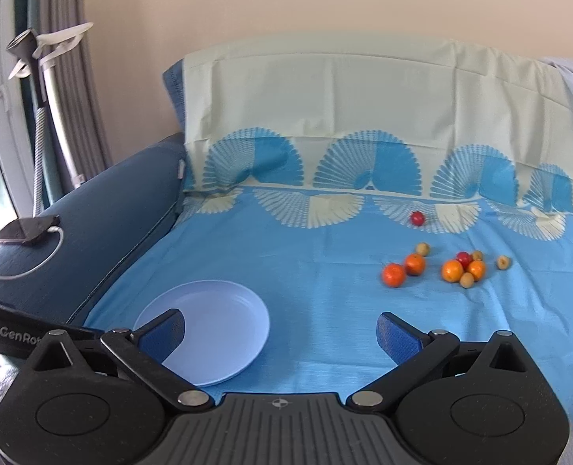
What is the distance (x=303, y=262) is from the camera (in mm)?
519

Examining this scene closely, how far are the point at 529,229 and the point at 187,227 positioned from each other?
80.4 cm

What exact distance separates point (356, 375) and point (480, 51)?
794 millimetres

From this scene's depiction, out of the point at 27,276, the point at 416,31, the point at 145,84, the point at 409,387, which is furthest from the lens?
the point at 145,84

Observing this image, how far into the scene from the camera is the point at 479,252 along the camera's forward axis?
459 mm

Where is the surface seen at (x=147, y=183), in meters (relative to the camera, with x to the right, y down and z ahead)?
(-0.310, -0.112, 0.604)

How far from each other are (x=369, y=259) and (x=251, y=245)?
0.728 ft

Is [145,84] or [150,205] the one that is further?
[145,84]

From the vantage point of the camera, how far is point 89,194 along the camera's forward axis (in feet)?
1.591

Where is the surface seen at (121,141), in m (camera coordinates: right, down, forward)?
(-0.630, -0.357, 0.972)

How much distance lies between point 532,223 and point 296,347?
64.4 centimetres

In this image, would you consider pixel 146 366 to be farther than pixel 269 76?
No

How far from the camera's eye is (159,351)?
10.0 centimetres

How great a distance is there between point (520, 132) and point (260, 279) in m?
0.743

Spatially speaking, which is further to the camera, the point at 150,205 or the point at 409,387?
the point at 150,205

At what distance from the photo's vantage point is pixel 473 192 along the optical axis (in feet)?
2.110

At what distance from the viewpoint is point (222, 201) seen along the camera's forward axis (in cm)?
70.8

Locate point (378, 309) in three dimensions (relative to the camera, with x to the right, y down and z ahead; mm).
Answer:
(136, 112, 409)

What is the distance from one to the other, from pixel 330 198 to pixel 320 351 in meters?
0.409

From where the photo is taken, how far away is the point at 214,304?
1.402 feet

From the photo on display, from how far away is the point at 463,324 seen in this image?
0.356 meters

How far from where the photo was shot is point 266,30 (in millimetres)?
687

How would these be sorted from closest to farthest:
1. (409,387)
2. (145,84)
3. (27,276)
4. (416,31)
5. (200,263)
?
(409,387), (27,276), (200,263), (416,31), (145,84)
